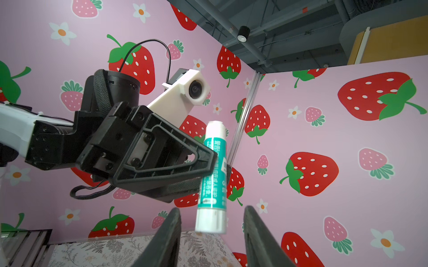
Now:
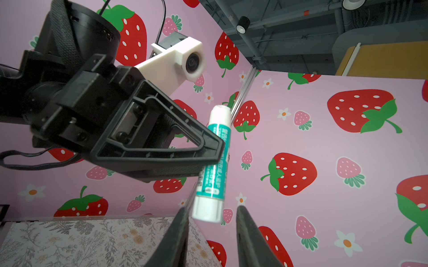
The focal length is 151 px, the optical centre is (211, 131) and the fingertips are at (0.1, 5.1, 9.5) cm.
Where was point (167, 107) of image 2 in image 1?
[169, 131]
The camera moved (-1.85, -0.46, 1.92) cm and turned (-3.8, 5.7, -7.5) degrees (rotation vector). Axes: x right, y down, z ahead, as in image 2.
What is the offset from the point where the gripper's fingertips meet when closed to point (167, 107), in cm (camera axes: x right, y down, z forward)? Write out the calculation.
Same point in image 1: (169, 131)
Lens distortion: small
With the camera's turn undone = (169, 131) rotated by (3.8, -5.7, 7.5) degrees = (153, 114)
Shift in x = 153 - 167 = -14 px
Pixels from centre = 153 - 211 = -58 px
Depth = (focal length · move right - pixels from centre · move ahead) / shift = (151 · (-1.85) - (-58) · 1.92) / (-14) = (-279.35 - (-111.36)) / (-14) = -167.99 / (-14) = 12.0 cm
Right of the camera = (x - centre x) · depth / focal length = (167 - 211) · 12.0 / 151 = -3.5 cm
Down from the camera = (y - centre y) · depth / focal length = (107 - 131) · 12.0 / 151 = -1.9 cm
Offset = (right, down, depth) - fingertips = (-3.5, -1.9, 12.0) - (0.1, 5.1, 9.5) = (-3.6, -7.0, 2.5) cm
Between the fingers? no
